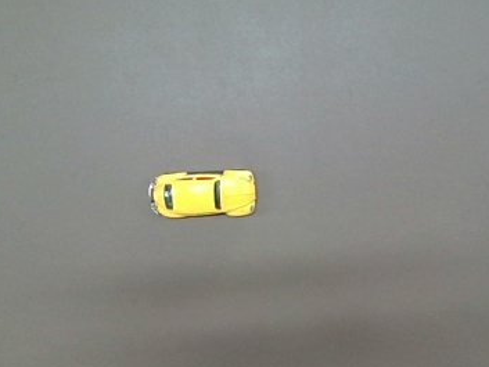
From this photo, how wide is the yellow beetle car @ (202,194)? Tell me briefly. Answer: I'd put it at 4.2 cm.
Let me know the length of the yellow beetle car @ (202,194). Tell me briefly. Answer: I'd say 10.9 cm.
